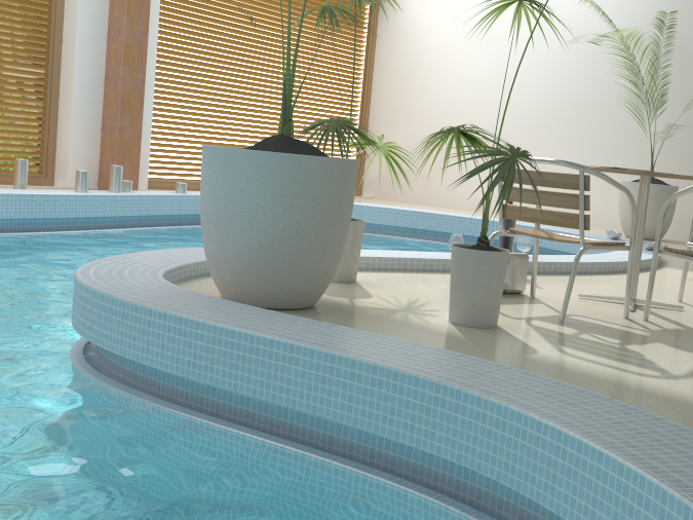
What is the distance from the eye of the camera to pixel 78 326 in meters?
3.62

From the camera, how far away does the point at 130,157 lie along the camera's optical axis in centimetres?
994

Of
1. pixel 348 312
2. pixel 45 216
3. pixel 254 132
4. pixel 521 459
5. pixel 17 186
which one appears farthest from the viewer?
pixel 254 132

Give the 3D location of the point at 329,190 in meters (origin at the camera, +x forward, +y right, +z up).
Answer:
(3.67, -0.07, 0.28)

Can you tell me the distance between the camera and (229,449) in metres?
2.81

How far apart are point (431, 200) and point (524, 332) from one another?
9586mm

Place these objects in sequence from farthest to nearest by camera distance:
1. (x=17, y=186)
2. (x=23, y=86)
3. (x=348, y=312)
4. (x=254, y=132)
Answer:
(x=254, y=132), (x=23, y=86), (x=17, y=186), (x=348, y=312)

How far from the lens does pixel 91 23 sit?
967 centimetres

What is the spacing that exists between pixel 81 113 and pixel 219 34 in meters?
2.64

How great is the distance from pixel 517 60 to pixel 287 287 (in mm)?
9396

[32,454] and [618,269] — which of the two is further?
[618,269]

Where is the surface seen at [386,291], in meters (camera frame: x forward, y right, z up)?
(4.57, 0.20, -0.16)

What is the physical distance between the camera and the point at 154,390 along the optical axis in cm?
336

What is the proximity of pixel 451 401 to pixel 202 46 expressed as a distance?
9763 mm

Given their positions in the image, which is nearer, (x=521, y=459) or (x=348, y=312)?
(x=521, y=459)

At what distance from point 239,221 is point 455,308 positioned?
3.15 ft

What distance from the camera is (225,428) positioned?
9.86 feet

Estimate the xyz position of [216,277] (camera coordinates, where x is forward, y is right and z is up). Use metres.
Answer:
(3.82, -0.54, -0.07)

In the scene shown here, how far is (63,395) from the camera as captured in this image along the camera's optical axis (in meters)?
3.25

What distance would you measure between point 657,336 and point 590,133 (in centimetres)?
820

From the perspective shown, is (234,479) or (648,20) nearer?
(234,479)

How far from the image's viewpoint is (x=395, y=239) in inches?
403

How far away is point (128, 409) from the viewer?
124 inches
